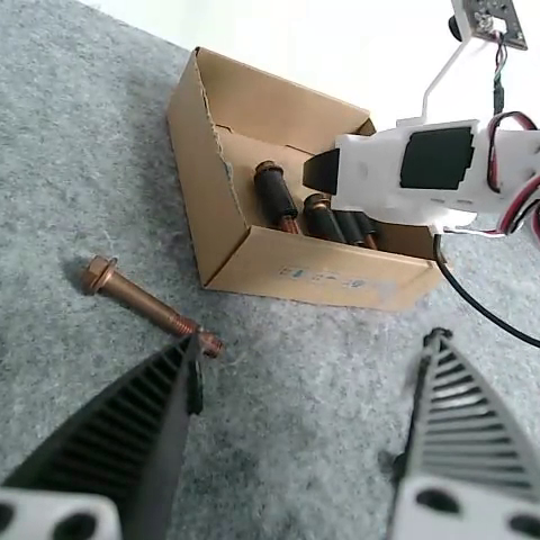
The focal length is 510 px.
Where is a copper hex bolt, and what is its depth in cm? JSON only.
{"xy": [102, 276], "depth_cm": 22.6}
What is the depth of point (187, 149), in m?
0.31
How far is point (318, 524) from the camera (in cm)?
22.2
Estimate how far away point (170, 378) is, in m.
0.11
